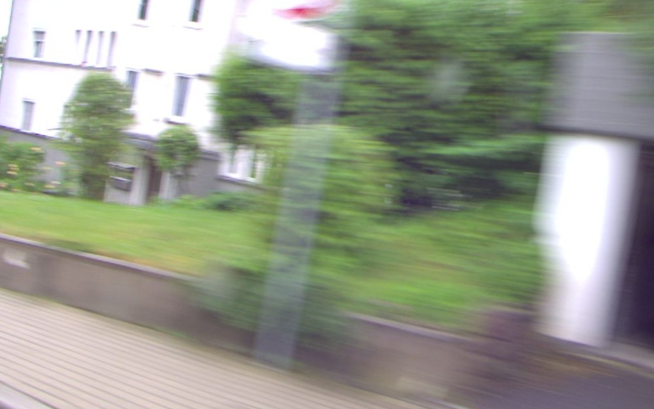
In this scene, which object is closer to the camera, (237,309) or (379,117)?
(237,309)

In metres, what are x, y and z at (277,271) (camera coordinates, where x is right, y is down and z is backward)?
(-0.42, 0.56, -6.07)

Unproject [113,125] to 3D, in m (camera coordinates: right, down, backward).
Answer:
(-3.85, -1.36, -12.92)

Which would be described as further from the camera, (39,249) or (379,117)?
(379,117)

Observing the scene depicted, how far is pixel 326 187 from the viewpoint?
19.4 feet

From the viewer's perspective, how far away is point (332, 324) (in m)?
5.29

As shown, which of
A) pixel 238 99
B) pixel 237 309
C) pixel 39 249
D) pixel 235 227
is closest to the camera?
pixel 237 309

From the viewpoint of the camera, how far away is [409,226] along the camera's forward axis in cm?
834

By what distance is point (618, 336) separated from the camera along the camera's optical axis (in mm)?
7580

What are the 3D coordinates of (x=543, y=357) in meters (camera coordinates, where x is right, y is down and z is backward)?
(1.96, 1.32, -6.11)

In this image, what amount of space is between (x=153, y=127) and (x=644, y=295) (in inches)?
736

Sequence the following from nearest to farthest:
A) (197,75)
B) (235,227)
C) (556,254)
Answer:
(556,254) → (235,227) → (197,75)

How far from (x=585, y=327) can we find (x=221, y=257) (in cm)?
339

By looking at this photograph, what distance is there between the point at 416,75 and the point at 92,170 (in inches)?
304

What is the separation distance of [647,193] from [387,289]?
4048 millimetres

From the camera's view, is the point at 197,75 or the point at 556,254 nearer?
the point at 556,254

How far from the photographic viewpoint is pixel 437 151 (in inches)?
341

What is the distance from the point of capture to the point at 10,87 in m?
31.7

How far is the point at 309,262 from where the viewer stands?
6.40 m

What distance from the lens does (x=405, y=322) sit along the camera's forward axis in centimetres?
526

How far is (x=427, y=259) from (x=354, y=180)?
1.13m

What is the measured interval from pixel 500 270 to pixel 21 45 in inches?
1184

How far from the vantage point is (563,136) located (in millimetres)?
7865
